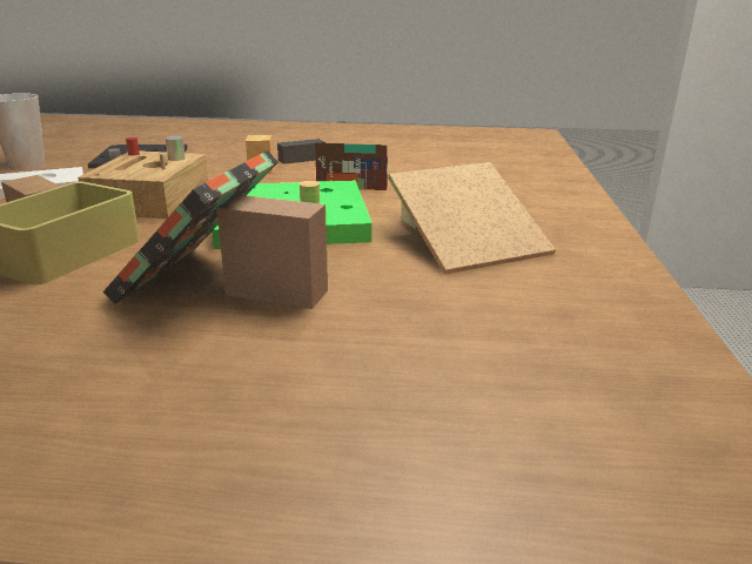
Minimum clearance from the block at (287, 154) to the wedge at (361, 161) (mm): 125
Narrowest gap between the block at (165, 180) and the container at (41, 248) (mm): 46
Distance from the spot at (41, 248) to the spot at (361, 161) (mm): 456
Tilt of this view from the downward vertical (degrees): 64
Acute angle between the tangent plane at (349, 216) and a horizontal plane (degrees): 0
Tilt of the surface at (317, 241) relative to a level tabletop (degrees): 90
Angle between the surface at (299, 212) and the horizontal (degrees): 2
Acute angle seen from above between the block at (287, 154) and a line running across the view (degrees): 27
